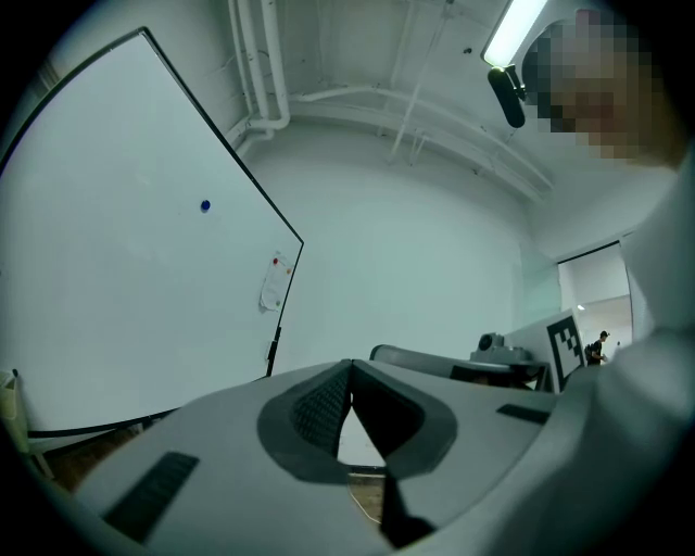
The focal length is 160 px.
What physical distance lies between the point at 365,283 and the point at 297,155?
5.172 ft

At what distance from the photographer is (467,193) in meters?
1.615

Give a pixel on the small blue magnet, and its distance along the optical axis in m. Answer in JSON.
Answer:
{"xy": [205, 204], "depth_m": 0.376}

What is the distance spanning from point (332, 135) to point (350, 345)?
2326 mm

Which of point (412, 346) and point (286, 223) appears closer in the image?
point (286, 223)

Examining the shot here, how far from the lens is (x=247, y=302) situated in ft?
2.122

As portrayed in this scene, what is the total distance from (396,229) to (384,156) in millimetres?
989

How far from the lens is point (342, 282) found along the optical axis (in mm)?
1234

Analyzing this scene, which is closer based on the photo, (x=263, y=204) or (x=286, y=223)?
(x=263, y=204)

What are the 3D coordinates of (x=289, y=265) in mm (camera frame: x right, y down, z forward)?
(-352, -79, 948)

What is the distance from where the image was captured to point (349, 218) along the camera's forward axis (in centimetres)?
136.6

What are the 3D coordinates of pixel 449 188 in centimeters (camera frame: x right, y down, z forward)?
(117.4, -105.3, 159.2)

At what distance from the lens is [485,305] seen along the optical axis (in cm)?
131.3

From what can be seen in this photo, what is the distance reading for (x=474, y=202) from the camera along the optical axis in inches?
62.78

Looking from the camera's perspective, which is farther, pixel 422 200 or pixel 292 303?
pixel 422 200

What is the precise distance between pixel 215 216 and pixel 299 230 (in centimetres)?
90.1

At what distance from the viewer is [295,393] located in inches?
2.46

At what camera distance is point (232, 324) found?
0.576m

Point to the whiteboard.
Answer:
[119,281]
